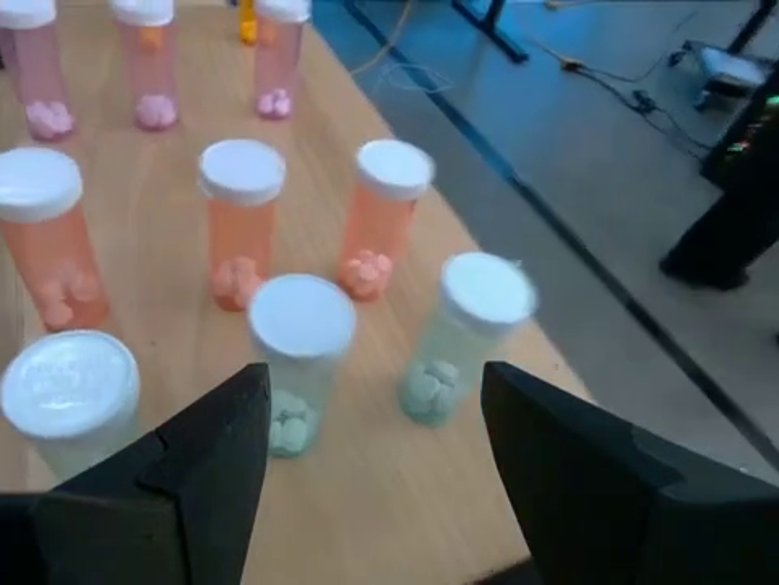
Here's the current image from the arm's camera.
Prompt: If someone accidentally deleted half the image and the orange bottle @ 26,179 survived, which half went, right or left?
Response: Right.

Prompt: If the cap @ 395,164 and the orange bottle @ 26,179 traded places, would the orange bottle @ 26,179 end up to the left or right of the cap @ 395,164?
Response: Right.

